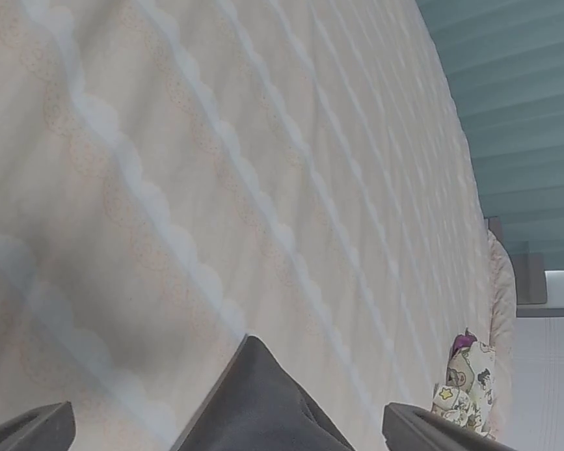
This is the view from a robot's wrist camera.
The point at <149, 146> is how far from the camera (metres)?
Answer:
0.171
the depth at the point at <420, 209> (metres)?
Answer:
0.558
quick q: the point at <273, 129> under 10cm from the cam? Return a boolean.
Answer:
false
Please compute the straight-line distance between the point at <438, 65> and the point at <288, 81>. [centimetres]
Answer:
92.6
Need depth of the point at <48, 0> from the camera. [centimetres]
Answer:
12.7
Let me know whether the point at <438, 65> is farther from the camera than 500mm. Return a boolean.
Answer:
true
